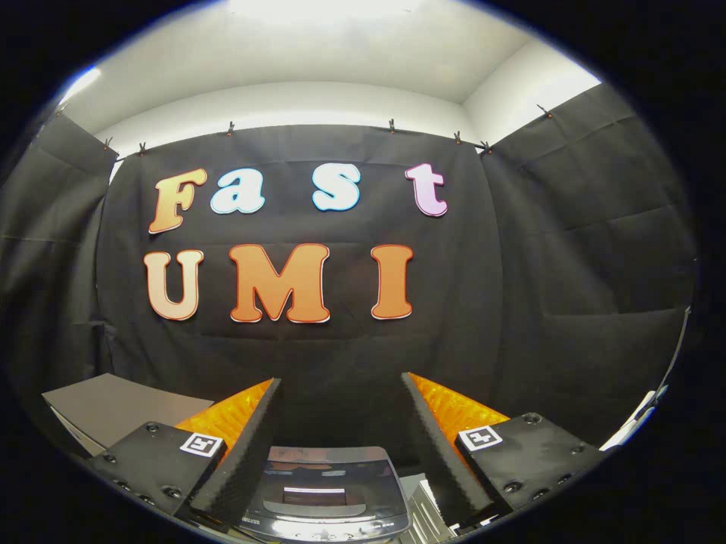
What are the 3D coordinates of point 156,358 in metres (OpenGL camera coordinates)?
(-0.896, -0.439, -0.703)

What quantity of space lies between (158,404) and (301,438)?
2.278 ft

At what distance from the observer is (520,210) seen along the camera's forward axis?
93.5 cm

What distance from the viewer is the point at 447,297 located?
985mm

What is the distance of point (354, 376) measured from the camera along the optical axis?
2.850ft

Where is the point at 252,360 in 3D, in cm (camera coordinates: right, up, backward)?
(-41.4, -38.9, -79.9)

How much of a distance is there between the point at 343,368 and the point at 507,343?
0.765 meters

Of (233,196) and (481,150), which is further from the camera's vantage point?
(481,150)

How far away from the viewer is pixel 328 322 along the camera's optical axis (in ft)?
2.873

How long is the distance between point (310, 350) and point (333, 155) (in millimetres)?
950

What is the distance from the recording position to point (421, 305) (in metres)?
0.958

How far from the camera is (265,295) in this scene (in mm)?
837

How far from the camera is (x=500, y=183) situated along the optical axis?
103.6 centimetres

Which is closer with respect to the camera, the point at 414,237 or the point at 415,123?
the point at 414,237

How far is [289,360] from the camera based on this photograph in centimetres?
82.9

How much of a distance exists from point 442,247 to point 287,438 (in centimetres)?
117.2

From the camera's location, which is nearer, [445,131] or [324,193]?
[324,193]
